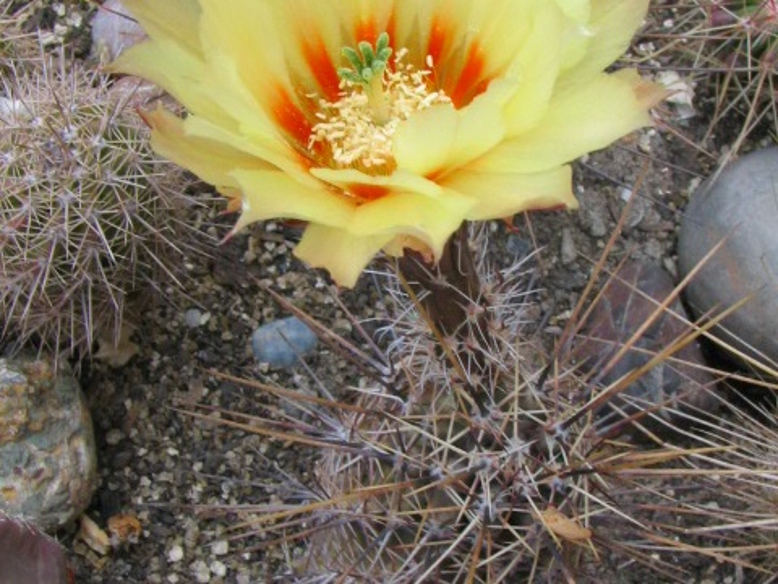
Before I go further, how long is the stamen cluster? A rough figure will do. -> About 2 cm.
Tell me if the gray rock at x=660, y=334 would slide into a 1 cm opening without touching the sides. Answer yes or no. -> No.
Seen from the camera, which is farther off, the yellow petal at x=576, y=125 or the gray rock at x=660, y=334? -> The gray rock.
